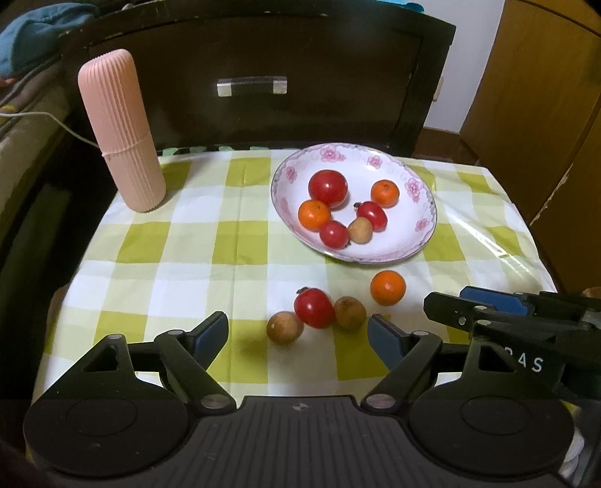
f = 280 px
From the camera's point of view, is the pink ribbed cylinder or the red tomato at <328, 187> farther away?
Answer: The red tomato
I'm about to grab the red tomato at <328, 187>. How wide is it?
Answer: 4.2 centimeters
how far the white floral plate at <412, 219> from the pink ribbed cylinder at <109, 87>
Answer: 34.0 centimeters
